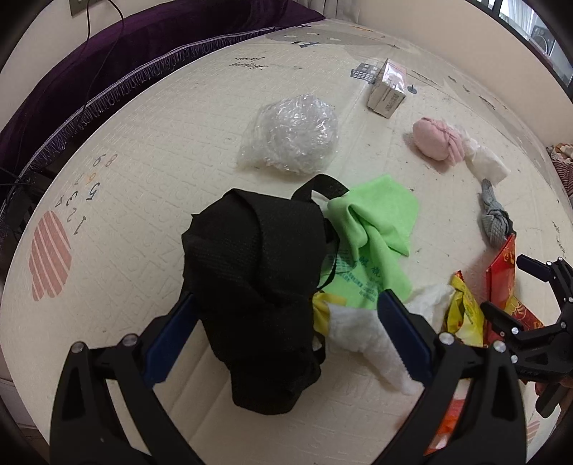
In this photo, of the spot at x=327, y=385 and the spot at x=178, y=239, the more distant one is the spot at x=178, y=239.
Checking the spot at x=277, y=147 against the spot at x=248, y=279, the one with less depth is the spot at x=248, y=279.
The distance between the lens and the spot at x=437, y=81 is 384 millimetres.
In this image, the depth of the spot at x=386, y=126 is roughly 241 millimetres.
